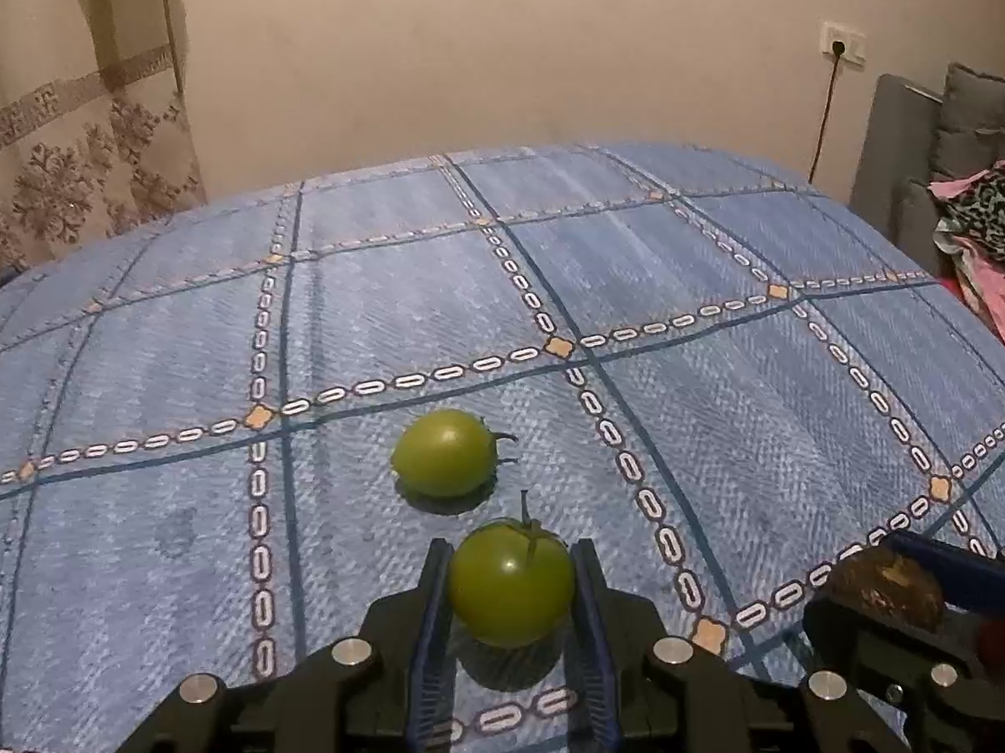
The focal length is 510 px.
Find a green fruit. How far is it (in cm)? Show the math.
Location: (511, 575)
Opposite edges: (462, 620), (561, 542)
Apparent size = √((561 − 462)² + (620 − 542)²) = 126 px
Physical size ≈ 2.7 cm
Distance from the camera = focal length × physical size / apparent size = 510 × 2.7 / 126 = 10.9 cm
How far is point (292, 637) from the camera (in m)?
0.129
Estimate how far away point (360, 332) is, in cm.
21.7
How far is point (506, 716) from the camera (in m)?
0.117
